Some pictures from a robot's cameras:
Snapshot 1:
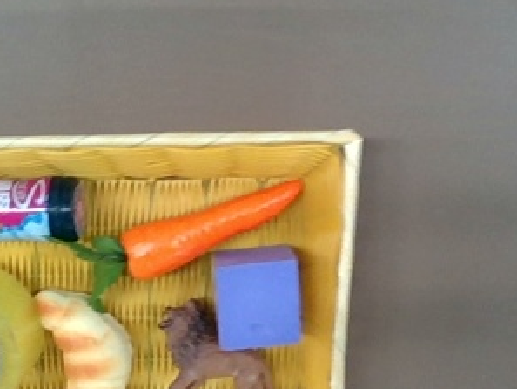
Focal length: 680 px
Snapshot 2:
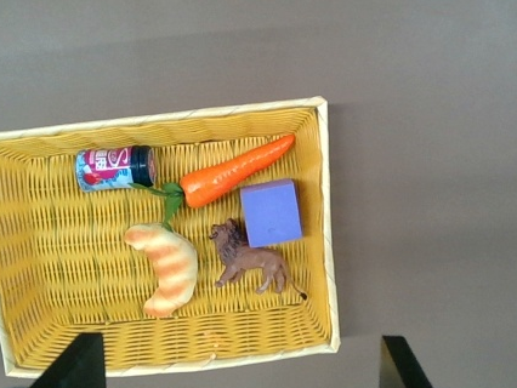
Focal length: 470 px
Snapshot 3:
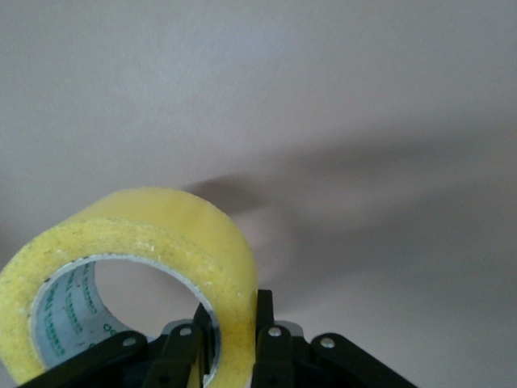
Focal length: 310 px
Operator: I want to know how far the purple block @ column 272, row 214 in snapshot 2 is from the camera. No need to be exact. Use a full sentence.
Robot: The range from the camera to the purple block @ column 272, row 214 in snapshot 2 is 51 centimeters.
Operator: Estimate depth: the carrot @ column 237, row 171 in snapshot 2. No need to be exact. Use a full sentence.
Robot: The carrot @ column 237, row 171 in snapshot 2 is at a depth of 54 centimeters.
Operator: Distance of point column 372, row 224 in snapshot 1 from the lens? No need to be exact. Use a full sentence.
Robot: Seen from the camera, point column 372, row 224 in snapshot 1 lies at a depth of 54 centimeters.
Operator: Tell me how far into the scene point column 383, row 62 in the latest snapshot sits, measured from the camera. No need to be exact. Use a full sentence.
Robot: The distance from the camera to point column 383, row 62 in the latest snapshot is 21 centimeters.
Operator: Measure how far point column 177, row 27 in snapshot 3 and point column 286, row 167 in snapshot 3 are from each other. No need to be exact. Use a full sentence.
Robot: Measured in 3D, the distance from point column 177, row 27 in snapshot 3 to point column 286, row 167 in snapshot 3 is 12 centimeters.
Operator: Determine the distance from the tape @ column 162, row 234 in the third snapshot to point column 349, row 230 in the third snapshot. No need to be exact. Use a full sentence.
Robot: A straight line from the tape @ column 162, row 234 in the third snapshot to point column 349, row 230 in the third snapshot would be 16 centimeters long.
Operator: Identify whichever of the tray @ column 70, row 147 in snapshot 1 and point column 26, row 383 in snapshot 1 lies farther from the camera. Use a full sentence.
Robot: When the tray @ column 70, row 147 in snapshot 1 and point column 26, row 383 in snapshot 1 are compared by camera distance, the farther is point column 26, row 383 in snapshot 1.
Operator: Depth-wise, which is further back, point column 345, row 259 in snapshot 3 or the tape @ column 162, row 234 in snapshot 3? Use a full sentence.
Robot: Depth comparison of point column 345, row 259 in snapshot 3 and the tape @ column 162, row 234 in snapshot 3: the farther is point column 345, row 259 in snapshot 3.
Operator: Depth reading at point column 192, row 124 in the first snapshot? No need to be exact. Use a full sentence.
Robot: The depth of point column 192, row 124 in the first snapshot is 52 centimeters.
